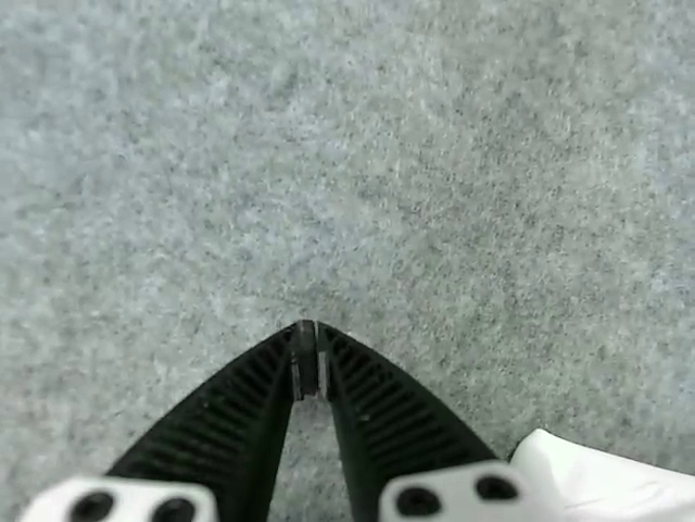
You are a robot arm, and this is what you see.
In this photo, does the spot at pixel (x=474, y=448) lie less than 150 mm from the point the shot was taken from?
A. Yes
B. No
A

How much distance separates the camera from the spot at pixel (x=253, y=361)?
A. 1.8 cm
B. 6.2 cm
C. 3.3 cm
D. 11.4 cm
D

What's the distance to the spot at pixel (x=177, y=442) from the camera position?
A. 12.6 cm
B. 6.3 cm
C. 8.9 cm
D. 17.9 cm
C

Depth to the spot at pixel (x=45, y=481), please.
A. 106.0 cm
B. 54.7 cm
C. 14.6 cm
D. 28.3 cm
C

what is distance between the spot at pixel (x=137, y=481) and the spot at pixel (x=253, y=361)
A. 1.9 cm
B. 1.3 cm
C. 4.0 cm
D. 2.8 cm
C

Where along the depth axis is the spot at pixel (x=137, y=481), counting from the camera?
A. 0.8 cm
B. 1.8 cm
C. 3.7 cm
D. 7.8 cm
D

